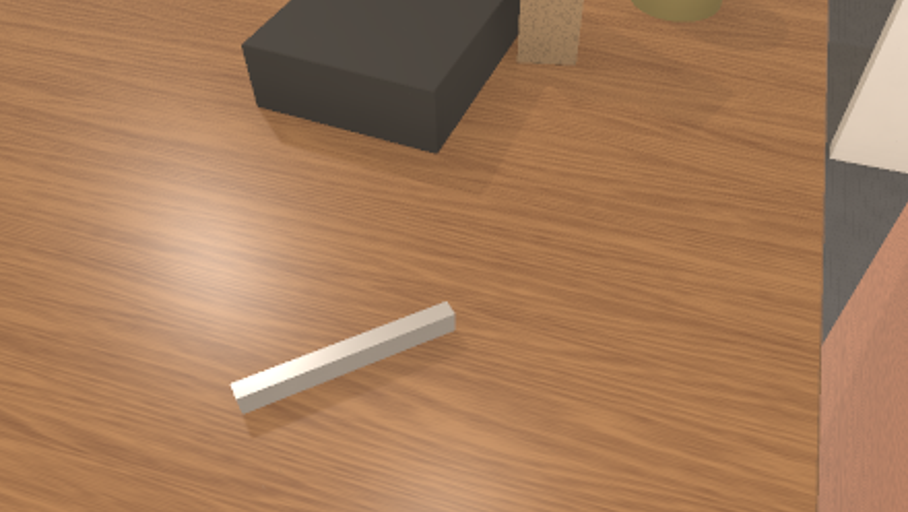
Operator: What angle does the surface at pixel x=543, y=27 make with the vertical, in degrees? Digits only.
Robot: 0
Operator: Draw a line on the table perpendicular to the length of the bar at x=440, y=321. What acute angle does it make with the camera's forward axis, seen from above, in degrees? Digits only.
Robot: 26
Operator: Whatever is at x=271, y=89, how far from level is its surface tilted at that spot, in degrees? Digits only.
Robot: 90
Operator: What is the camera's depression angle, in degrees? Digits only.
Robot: 46
